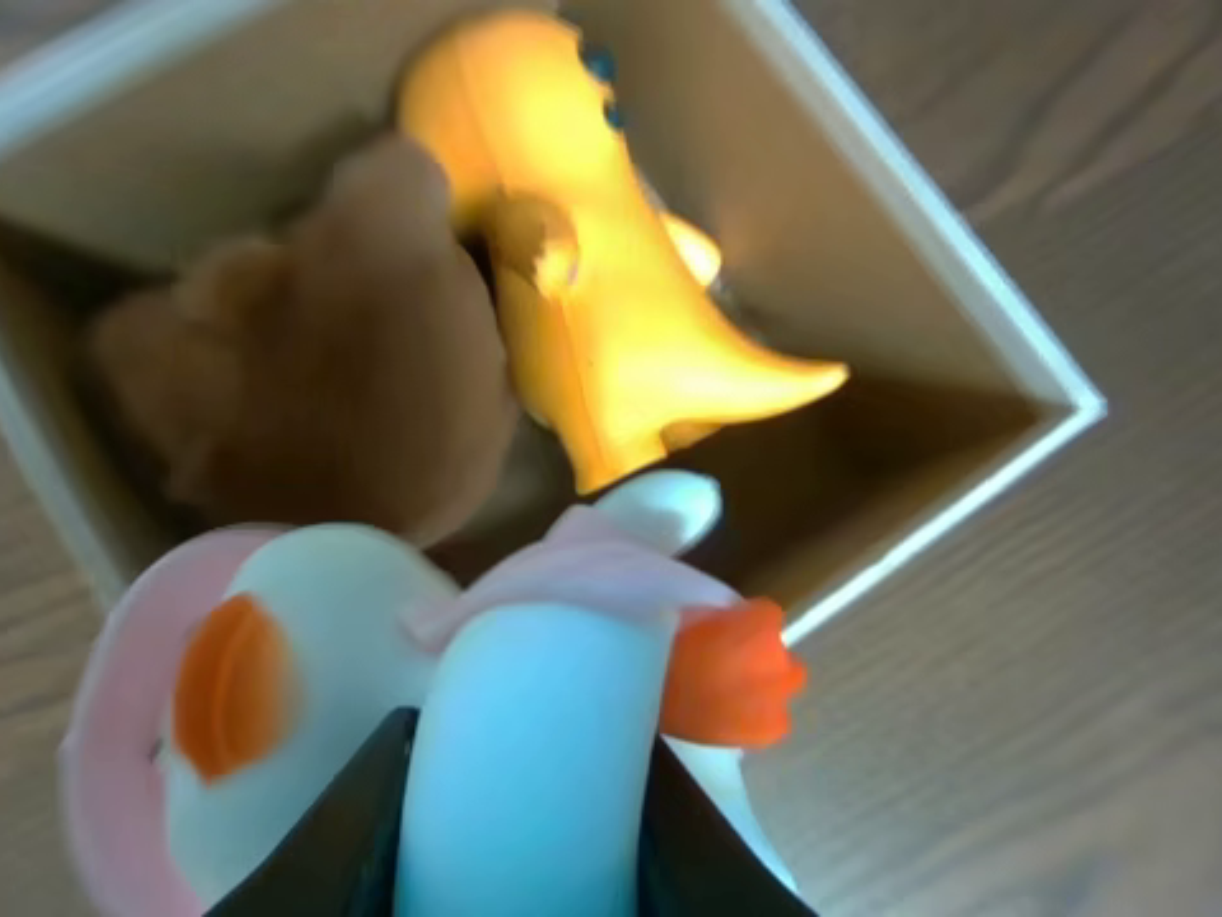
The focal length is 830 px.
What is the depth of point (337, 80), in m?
0.226
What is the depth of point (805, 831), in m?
0.247
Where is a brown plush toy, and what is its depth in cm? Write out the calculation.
Position in the image: (319, 383)
Edge pixels: (174, 488), (483, 290)
Apparent size = √((483 − 174)² + (488 − 290)²) = 367 px
Real size ≈ 8.5 cm
Distance = focal length × real size ÷ apparent size = 830 × 8.5 ÷ 367 = 19.2 cm
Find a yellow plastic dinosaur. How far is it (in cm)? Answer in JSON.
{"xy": [602, 304], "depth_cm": 20.7}
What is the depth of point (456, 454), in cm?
19.4
